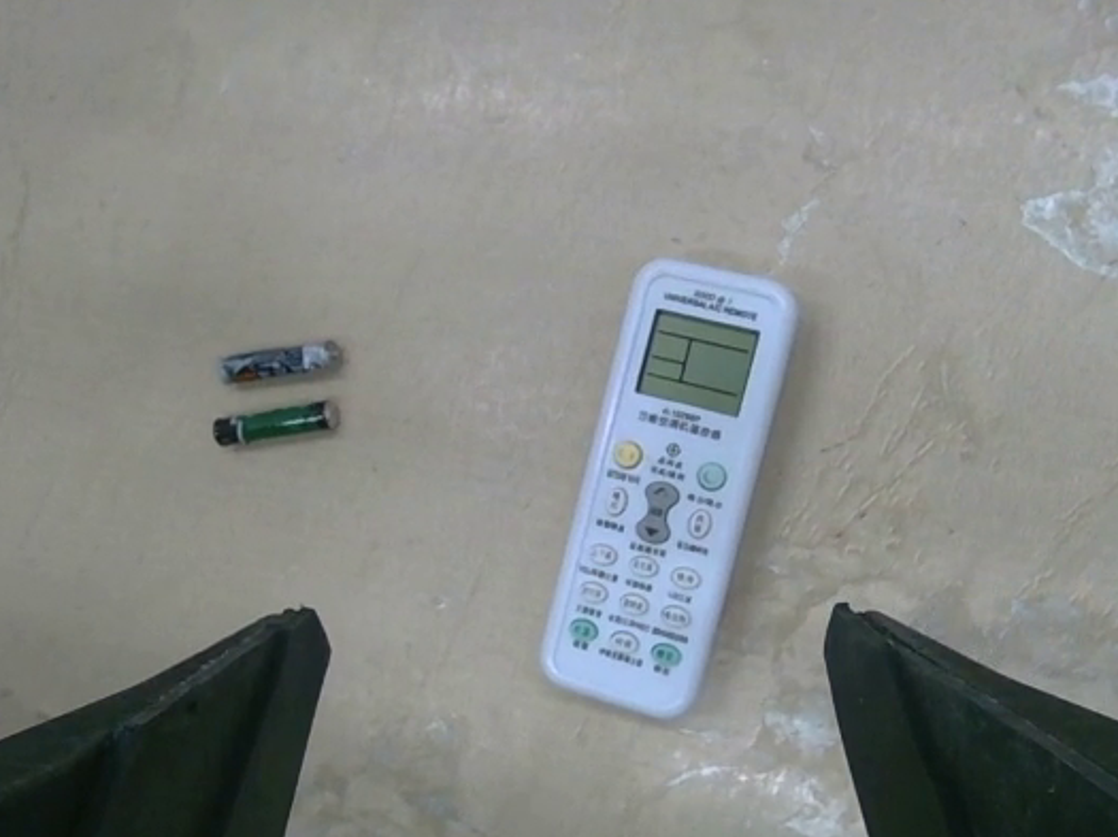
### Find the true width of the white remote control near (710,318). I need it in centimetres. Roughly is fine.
5 centimetres

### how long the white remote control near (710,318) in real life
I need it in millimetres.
129 millimetres

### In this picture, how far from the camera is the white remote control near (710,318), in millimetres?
267 millimetres

